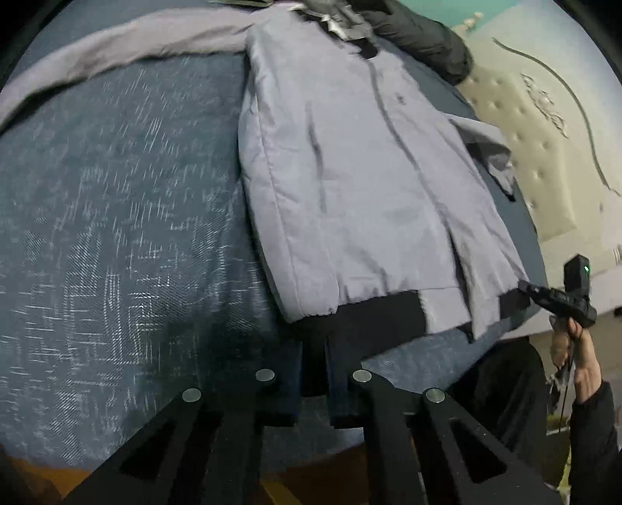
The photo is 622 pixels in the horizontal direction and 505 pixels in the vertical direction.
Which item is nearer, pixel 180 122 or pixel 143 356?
pixel 143 356

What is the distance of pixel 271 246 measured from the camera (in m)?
0.14

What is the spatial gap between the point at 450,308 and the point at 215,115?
0.28 meters

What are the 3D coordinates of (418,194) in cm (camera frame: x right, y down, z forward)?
(11.5, -7.6, 23.2)

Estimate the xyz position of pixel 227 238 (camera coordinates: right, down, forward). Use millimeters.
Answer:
(-52, -16, 140)

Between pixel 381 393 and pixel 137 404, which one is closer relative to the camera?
pixel 381 393

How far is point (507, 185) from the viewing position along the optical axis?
546mm

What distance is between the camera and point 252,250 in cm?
14.6

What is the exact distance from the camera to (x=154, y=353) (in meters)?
0.10

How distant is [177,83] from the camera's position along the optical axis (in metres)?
0.15

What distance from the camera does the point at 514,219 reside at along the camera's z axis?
1.691 feet

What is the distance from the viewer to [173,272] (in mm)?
119

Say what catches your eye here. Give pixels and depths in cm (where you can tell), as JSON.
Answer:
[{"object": "black ribbed hem band", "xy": [369, 315]}, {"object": "light grey zip-front nylon jacket", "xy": [361, 186], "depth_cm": 19.7}]

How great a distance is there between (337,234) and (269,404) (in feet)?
0.42

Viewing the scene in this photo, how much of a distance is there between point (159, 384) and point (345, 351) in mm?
100

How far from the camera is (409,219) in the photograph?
0.694ft

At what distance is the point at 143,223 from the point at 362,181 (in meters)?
0.17

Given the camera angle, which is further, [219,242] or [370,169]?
[370,169]
